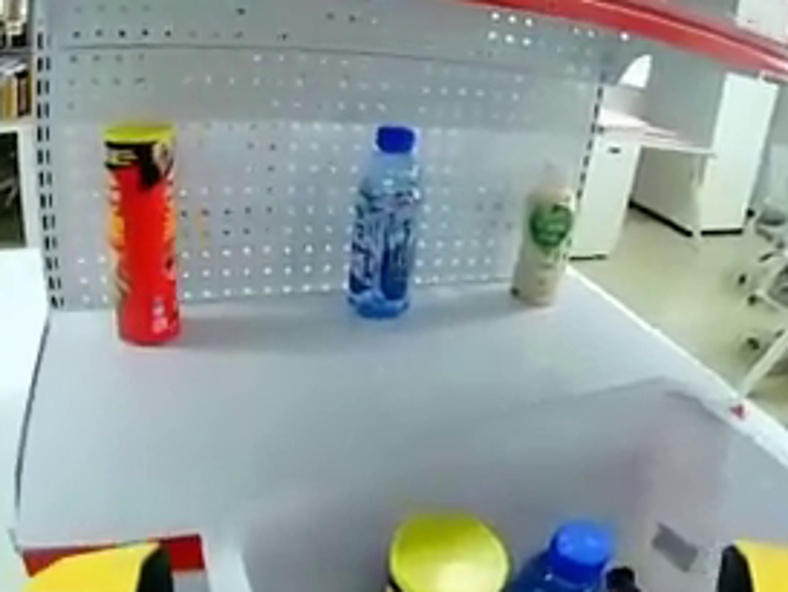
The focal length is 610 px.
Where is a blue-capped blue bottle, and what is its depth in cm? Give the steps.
Pixel: (388, 183)
Edges: (375, 317), (395, 124)
Apparent size = sqrt((395 - 375)**2 + (317 - 124)**2) = 194 px
Actual size ~ 21.0 cm
Depth = focal length * actual size / apparent size = 610 * 21.0 / 194 = 66.0 cm
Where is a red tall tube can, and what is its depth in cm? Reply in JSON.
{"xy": [139, 151], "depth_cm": 47.8}
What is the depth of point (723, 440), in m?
0.457
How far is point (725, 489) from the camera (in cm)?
45.0
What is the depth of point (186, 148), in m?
0.602
